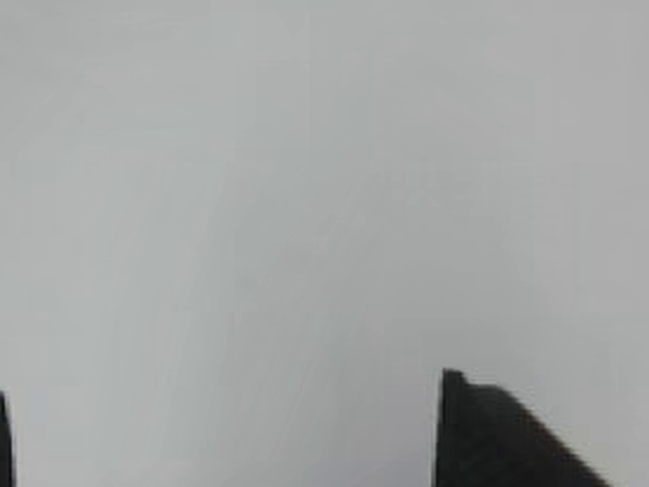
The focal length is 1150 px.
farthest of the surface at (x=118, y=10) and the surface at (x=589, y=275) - The surface at (x=118, y=10).
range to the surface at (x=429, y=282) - 380 mm.
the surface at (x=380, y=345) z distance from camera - 366 mm.
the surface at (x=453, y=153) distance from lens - 410 mm.
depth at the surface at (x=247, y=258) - 381 mm.
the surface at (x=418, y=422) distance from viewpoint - 353 mm.
